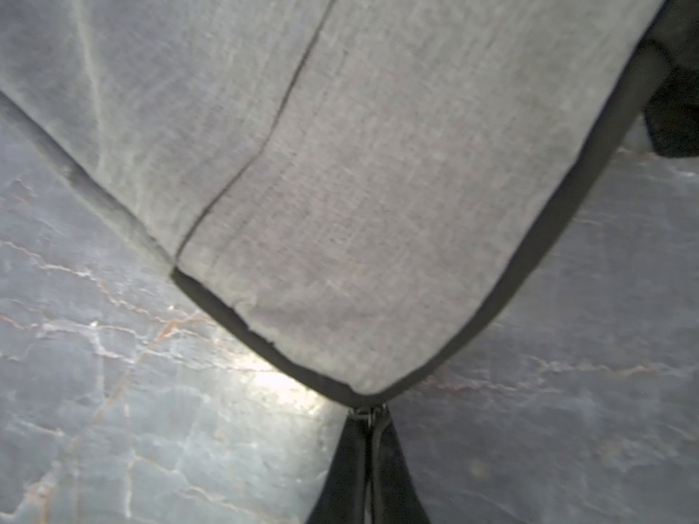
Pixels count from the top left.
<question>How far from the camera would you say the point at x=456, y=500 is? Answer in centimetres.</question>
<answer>9.1 cm</answer>
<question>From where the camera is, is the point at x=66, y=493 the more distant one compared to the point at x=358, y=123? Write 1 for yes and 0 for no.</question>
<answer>1</answer>
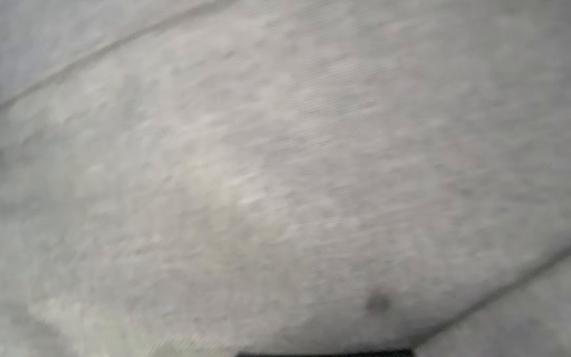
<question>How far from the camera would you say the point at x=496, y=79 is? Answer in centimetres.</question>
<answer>8.4 cm</answer>
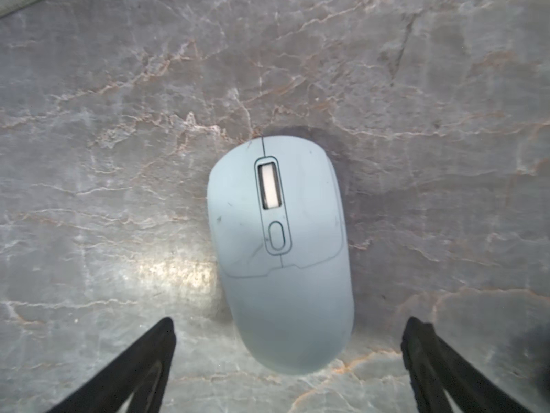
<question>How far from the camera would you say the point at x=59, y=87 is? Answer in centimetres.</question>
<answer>12.3 cm</answer>
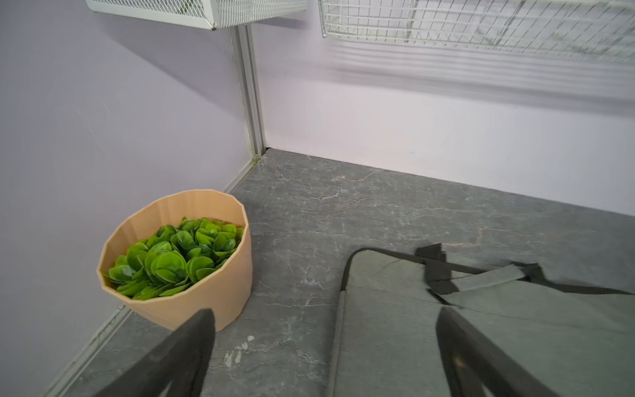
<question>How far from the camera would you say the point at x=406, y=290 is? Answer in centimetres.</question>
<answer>29.2 cm</answer>
